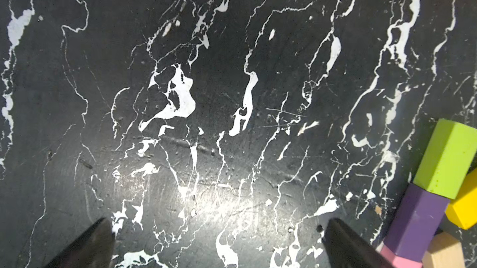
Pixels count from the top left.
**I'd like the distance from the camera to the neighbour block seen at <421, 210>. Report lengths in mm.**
Estimated at 196 millimetres.

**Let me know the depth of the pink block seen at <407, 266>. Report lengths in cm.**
It's roughly 20.3 centimetres from the lens.

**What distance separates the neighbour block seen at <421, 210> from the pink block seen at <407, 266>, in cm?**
Close to 5.2 centimetres.

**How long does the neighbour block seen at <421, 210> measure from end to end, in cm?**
About 6.0 centimetres.

